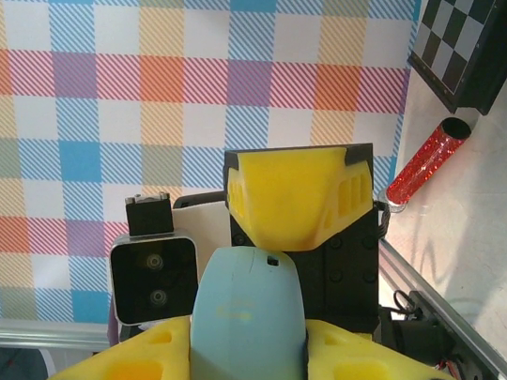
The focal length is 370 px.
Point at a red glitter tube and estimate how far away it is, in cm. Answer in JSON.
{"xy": [429, 159], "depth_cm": 52.4}
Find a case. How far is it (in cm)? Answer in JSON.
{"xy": [248, 332], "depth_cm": 7.7}
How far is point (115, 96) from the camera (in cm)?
74.4
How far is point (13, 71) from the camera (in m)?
0.735
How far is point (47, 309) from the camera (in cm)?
88.3
